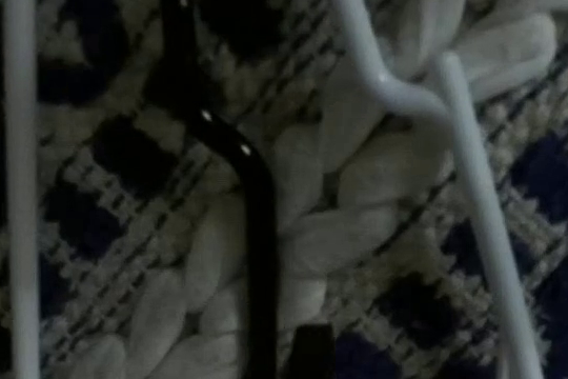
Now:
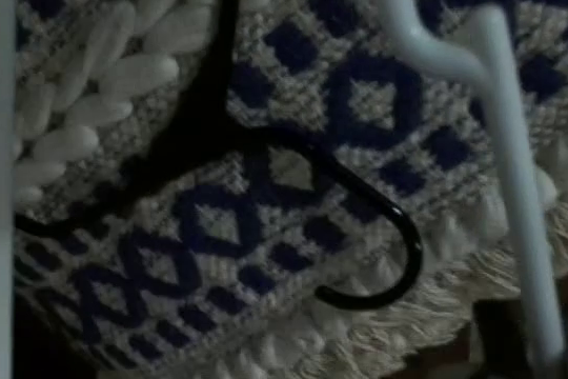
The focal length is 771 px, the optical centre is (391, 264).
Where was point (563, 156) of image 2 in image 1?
out of view
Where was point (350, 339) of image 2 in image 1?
out of view
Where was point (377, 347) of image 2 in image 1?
out of view
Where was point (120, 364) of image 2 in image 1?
out of view
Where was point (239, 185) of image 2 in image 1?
out of view
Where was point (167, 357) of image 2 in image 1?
out of view
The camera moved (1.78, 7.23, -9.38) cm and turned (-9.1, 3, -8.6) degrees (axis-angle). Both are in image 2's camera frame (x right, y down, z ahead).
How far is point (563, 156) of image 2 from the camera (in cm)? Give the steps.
Same point in image 1: out of view, so can't triangulate
Depth by eye ≈ 29.5 cm
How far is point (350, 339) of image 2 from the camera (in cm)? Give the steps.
Same point in image 1: out of view, so can't triangulate
Depth by eye ≈ 37.2 cm
